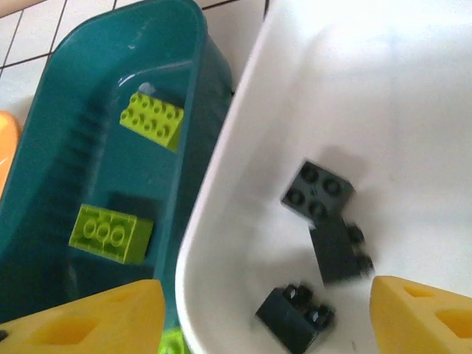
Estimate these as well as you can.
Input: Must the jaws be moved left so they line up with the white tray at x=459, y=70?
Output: No.
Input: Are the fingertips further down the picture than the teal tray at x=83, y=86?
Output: Yes.
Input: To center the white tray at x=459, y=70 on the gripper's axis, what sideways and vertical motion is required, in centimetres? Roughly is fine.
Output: Right 12 centimetres, then up 4 centimetres.
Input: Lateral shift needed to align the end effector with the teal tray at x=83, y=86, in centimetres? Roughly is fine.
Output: Left 16 centimetres.
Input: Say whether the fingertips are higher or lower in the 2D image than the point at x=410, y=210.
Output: Lower.
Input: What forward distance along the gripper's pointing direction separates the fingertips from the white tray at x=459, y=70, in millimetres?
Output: 139 millimetres.
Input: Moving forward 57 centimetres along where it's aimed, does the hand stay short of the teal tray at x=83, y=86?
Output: No.
